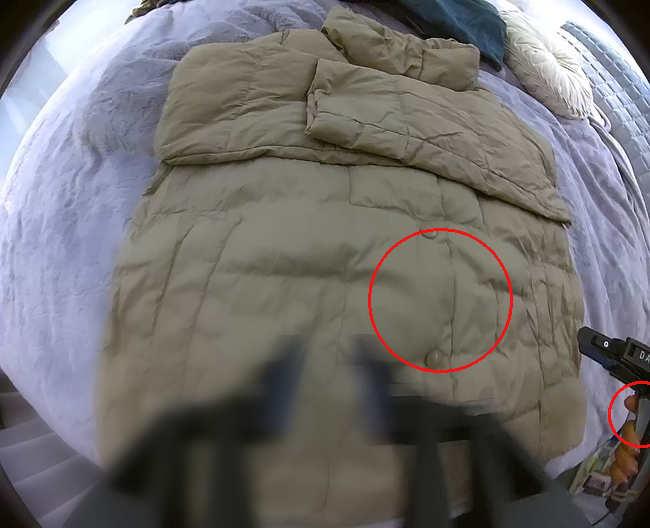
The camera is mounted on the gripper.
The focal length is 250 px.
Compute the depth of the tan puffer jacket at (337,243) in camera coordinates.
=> 16.9 centimeters
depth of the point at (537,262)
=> 20.0 centimeters
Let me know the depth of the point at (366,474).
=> 12.3 centimeters
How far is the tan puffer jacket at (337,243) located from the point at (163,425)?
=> 14.5 centimeters
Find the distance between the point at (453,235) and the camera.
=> 18.5 centimeters
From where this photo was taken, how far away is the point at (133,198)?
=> 21.1 centimeters
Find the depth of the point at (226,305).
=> 14.9 centimeters
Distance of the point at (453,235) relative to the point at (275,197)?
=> 14.5 centimeters
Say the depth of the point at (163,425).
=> 5.2 centimeters
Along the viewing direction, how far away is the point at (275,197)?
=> 18.0 centimeters
